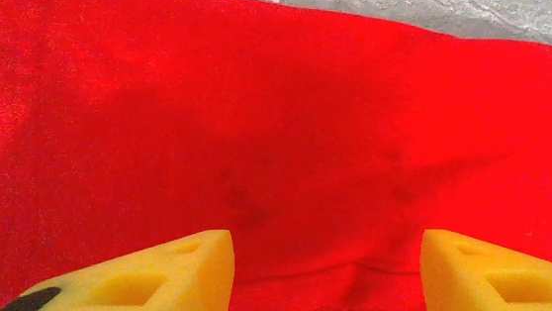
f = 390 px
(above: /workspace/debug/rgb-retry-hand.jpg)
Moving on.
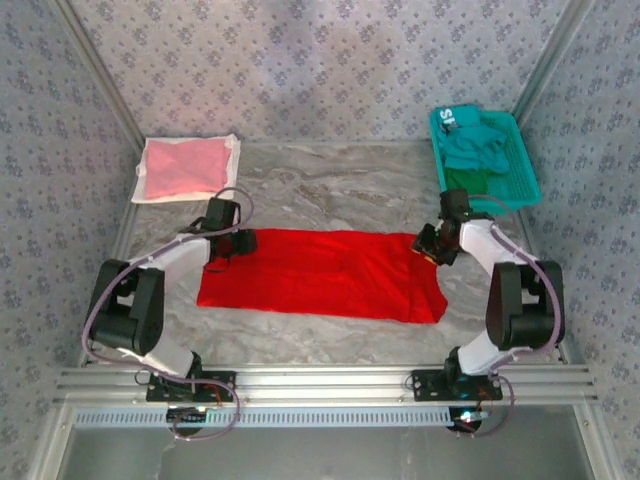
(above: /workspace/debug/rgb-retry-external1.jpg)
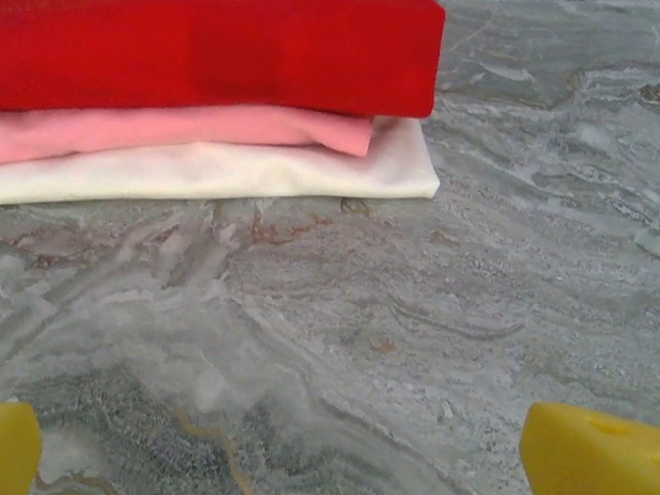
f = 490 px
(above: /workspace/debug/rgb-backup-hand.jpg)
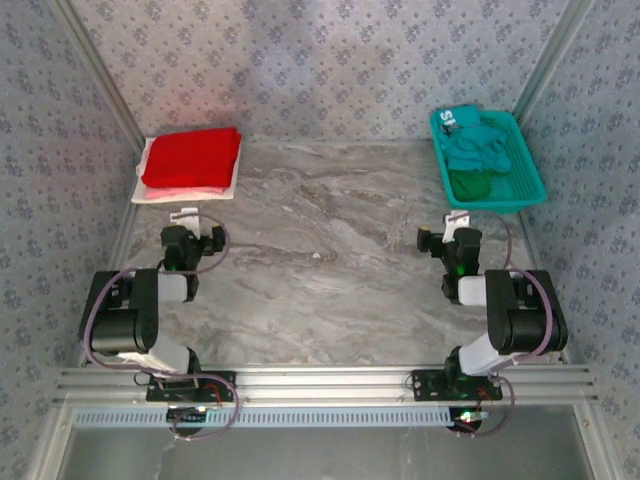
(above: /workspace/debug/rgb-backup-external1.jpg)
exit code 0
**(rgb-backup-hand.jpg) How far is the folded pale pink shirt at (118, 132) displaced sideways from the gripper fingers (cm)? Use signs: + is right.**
-7.4

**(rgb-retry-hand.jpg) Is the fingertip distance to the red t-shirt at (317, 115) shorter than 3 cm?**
No.

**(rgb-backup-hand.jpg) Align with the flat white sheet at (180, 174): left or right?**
left

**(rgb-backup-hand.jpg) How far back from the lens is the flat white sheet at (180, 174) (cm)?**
22.7

